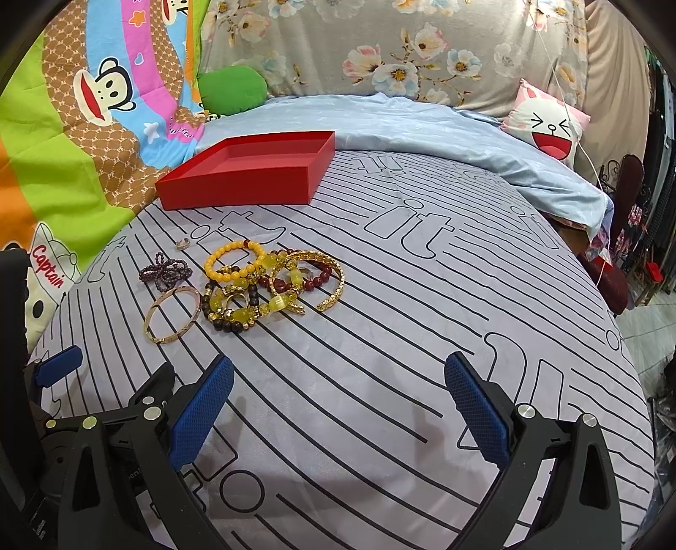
Would the point at 239,84 be more than 1300 mm from the camera in this shot? Write 1 for yes and 0 for no.
=> 0
Estimate the depth separation of the point at 407,124 relative to the point at 373,470.
=> 490 mm
how far away is the point at 527,175 from the camera in this shot
=> 458 mm
Along the viewing direction, how far away is the point at 235,190?
=> 303 mm
Give the depth of the point at 369,244 relative to the camera.
=> 252 mm
